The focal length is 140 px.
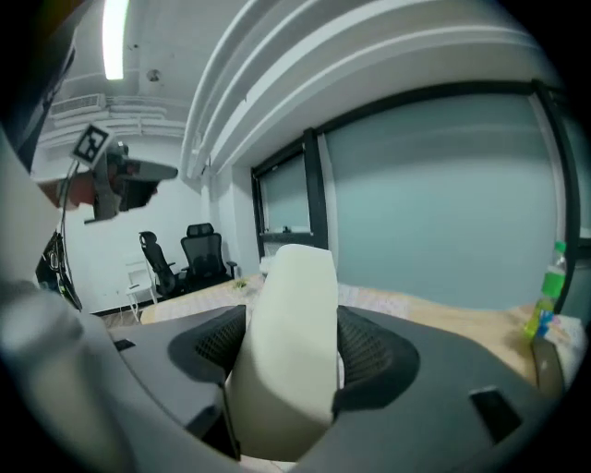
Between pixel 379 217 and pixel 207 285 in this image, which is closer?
pixel 379 217

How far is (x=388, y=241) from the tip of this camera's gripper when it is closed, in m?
0.88

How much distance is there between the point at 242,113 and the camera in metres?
0.87

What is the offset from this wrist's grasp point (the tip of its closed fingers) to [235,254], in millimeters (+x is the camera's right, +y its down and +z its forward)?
(-732, 158, 1531)

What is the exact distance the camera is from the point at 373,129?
2.257ft

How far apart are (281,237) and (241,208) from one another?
23.08 inches

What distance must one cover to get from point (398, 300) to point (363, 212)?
1.992 ft

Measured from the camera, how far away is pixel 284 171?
4.259ft

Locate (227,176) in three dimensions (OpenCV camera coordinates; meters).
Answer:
(-0.814, -0.734, 1.517)

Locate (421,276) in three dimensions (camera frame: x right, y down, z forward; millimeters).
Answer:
(742, 230, 635)

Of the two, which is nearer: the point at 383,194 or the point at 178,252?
the point at 383,194

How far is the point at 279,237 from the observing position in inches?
56.89

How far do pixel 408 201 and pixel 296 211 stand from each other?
2.930ft

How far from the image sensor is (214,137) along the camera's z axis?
40.64 inches

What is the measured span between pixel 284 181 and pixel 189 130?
100.2 centimetres

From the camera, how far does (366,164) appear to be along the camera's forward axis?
0.78 m

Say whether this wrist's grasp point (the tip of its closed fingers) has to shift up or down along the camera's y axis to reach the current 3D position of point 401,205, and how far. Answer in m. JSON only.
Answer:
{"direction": "up", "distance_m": 0.237}

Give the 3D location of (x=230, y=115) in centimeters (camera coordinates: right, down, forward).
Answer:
(-49.4, -94.0, 80.8)

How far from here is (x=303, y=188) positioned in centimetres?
118.2

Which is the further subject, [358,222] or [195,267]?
[195,267]

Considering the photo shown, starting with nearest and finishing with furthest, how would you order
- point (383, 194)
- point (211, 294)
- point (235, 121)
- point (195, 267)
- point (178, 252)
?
point (211, 294), point (383, 194), point (235, 121), point (195, 267), point (178, 252)

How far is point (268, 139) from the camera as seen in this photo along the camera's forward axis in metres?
1.00

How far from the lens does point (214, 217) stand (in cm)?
193.7

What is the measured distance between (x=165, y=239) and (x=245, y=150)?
1777mm

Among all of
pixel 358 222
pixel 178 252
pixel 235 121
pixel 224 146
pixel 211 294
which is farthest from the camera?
pixel 178 252

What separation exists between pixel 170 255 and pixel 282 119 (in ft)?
7.58

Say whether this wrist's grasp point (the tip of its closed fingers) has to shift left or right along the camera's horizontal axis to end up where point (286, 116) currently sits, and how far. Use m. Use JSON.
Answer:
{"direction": "left", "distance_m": 0.047}
